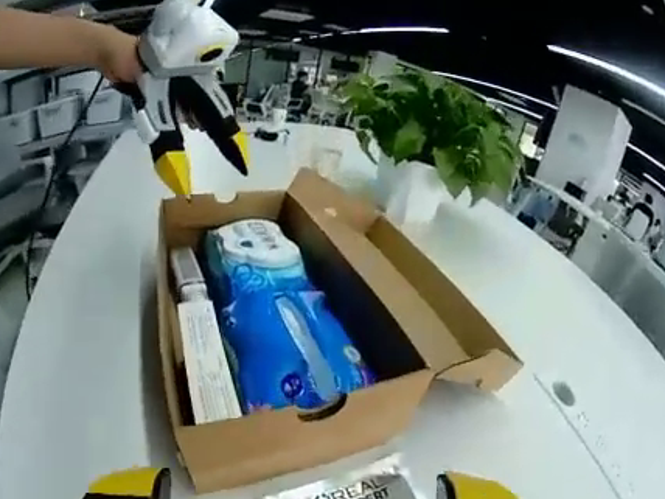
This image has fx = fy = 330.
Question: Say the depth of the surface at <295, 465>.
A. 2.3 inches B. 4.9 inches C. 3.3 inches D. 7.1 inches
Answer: D.

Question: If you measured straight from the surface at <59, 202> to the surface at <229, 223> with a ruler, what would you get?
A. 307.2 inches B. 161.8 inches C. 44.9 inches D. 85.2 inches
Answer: D.

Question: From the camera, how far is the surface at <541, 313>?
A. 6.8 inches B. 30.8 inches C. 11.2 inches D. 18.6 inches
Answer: D.

